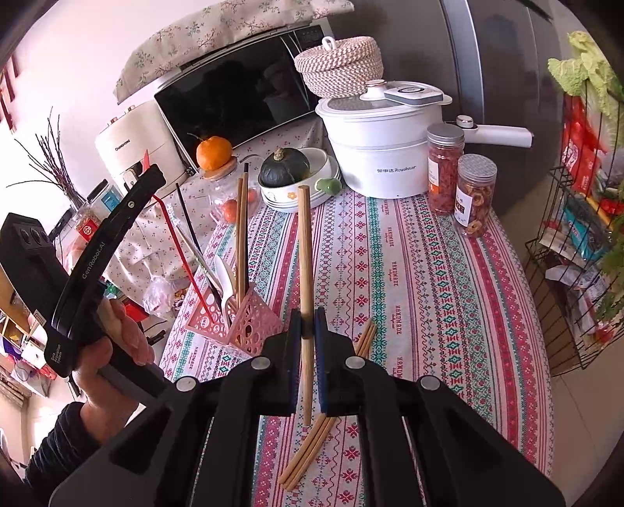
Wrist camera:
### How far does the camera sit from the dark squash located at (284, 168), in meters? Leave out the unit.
0.429

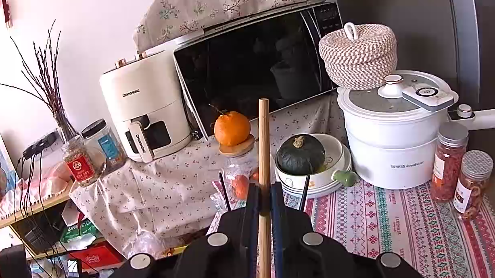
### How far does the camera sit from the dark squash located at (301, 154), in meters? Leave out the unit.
0.495

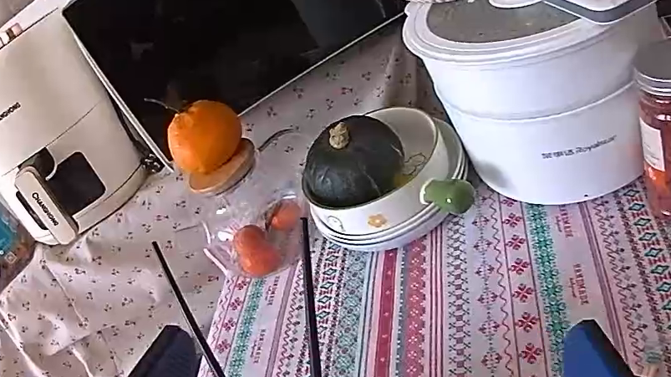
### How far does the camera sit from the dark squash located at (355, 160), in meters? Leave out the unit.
0.484

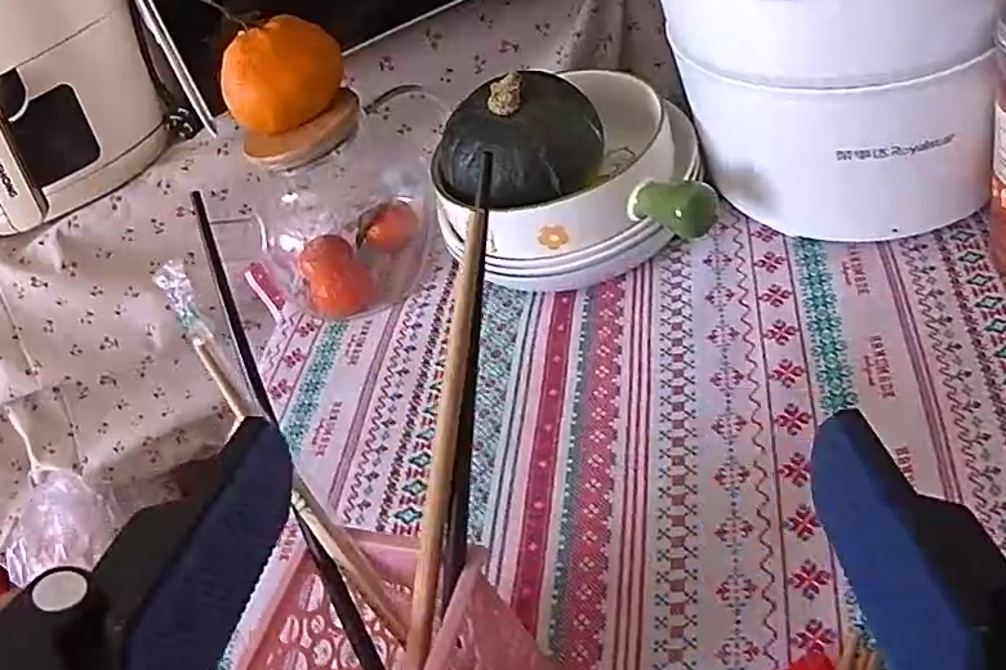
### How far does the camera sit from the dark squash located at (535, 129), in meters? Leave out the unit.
0.458

